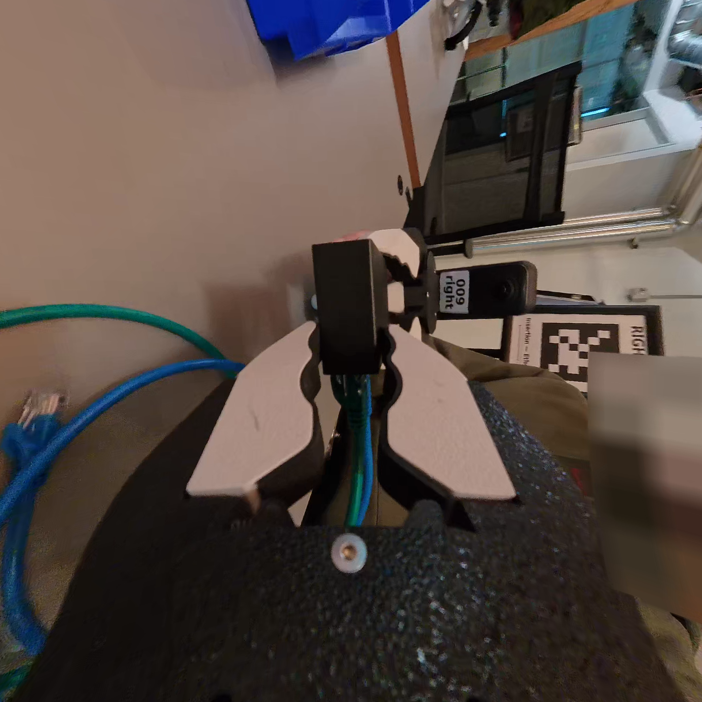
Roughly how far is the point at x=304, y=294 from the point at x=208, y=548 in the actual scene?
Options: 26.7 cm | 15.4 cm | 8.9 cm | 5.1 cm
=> 26.7 cm
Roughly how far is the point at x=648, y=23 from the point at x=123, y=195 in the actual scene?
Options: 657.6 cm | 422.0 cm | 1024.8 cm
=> 657.6 cm
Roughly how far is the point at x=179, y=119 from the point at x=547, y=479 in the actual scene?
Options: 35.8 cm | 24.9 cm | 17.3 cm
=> 24.9 cm
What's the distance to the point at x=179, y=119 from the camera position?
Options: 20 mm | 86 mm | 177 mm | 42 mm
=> 177 mm
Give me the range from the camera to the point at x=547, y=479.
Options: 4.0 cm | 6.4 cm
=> 6.4 cm
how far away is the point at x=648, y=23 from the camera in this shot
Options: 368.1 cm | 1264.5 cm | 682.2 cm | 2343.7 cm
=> 368.1 cm
